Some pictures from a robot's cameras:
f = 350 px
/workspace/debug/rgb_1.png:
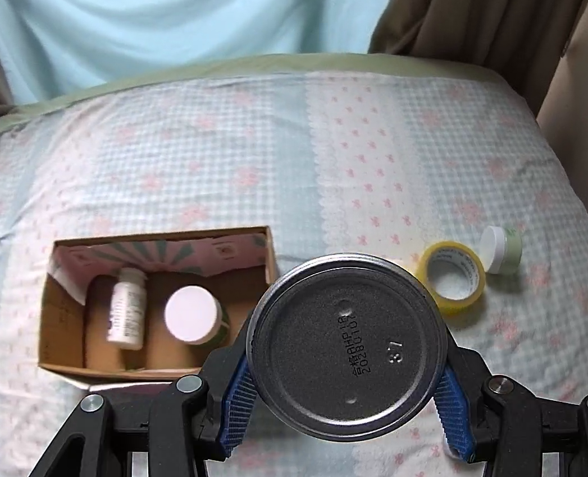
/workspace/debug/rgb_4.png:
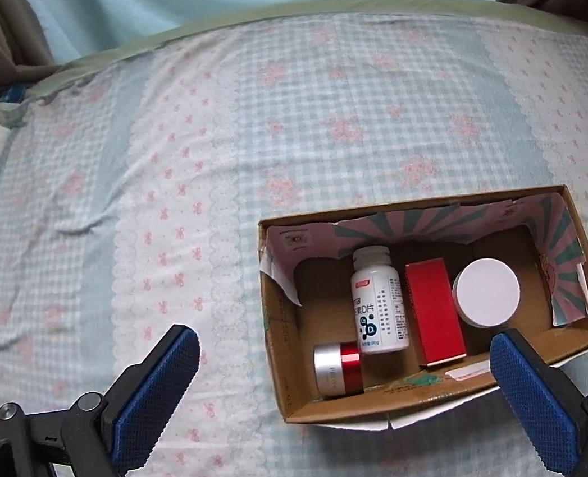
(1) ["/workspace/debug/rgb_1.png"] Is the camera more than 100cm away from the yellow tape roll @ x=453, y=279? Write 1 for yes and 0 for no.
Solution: 0
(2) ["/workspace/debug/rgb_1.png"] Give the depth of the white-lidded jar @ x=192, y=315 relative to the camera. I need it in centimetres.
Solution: 39.3cm.
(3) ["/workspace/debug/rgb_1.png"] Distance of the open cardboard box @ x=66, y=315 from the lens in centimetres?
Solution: 39.6cm.
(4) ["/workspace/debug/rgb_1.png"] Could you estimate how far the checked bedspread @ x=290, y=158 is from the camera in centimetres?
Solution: 56.3cm.
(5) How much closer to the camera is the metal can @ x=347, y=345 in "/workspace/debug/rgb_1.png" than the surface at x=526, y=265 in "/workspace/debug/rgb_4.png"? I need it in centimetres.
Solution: 25.8cm.
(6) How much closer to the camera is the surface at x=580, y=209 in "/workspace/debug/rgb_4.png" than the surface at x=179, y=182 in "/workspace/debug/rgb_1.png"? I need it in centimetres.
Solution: 20.0cm.
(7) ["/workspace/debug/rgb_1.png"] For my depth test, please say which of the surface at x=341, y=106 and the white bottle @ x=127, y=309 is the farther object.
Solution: The surface at x=341, y=106.
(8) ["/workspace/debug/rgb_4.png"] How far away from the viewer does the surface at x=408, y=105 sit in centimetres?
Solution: 44.0cm.
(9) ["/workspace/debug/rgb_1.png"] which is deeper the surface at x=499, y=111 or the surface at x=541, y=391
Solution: The surface at x=499, y=111.
